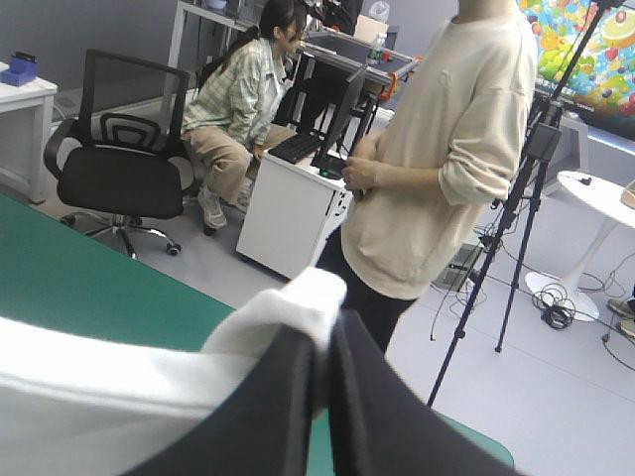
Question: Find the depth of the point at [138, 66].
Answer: Approximately 216.6 cm.

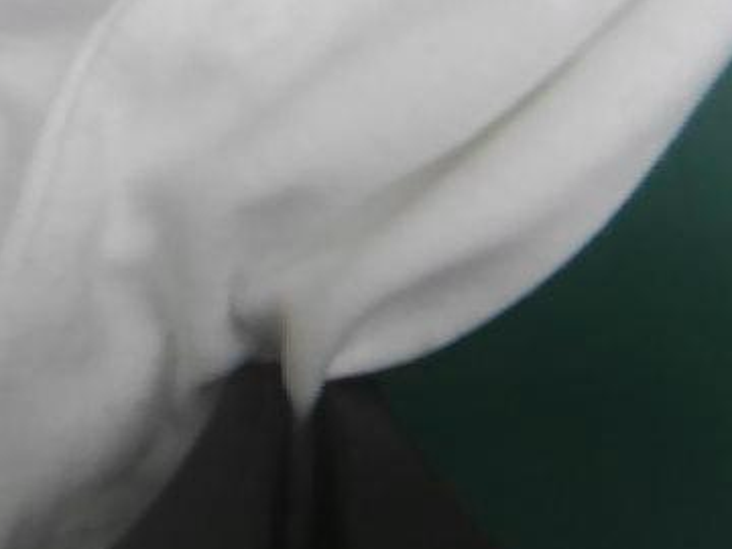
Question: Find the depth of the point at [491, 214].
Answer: Approximately 10.9 cm.

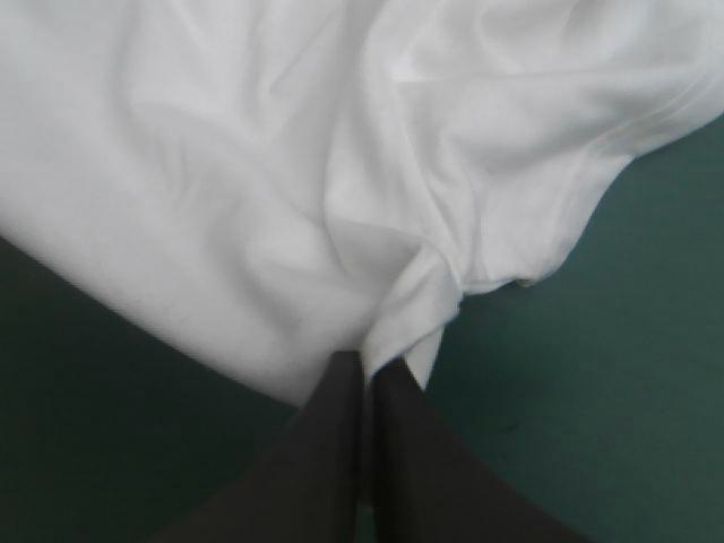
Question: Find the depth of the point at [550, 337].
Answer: Approximately 19.4 cm.

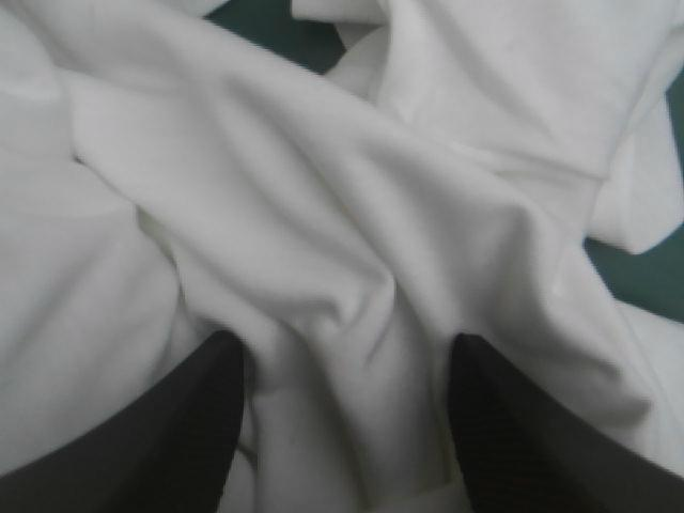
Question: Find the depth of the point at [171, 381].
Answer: Approximately 9.4 cm.

